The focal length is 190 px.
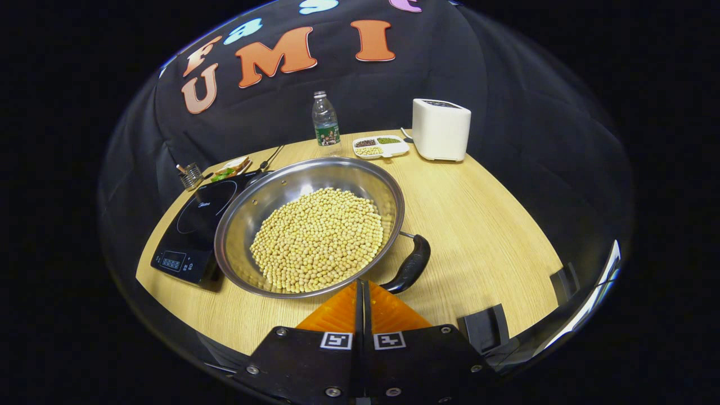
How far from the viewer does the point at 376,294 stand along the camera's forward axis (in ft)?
0.386

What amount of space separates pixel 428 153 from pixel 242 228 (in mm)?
441

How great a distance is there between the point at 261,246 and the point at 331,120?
35.7 cm

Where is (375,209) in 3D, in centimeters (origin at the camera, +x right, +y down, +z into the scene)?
(2.2, 0.4, 27.3)

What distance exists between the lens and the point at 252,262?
215 mm

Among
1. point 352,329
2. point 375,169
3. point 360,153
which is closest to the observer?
point 352,329

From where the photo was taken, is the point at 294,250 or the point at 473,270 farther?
the point at 294,250

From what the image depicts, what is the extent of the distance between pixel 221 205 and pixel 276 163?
0.974 feet

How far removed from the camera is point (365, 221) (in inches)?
10.31

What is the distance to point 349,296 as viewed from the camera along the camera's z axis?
11.7 centimetres

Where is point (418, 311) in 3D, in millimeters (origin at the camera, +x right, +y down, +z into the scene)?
(64, 132, 163)

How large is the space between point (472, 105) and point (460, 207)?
74.1 centimetres

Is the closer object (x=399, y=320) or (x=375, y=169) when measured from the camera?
(x=399, y=320)

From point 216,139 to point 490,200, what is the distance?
112.2cm

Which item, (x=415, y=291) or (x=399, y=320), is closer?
(x=399, y=320)

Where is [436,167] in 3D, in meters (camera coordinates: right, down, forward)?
(0.185, -0.109, 0.405)

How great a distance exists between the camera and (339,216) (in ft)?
0.912

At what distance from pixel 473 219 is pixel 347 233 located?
0.210 m

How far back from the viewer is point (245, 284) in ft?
0.475

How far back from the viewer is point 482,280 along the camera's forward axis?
0.576 feet

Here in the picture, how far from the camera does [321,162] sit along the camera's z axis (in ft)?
1.016

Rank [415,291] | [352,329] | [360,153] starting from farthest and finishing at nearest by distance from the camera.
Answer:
[360,153]
[415,291]
[352,329]

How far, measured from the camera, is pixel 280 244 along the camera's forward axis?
0.246 metres
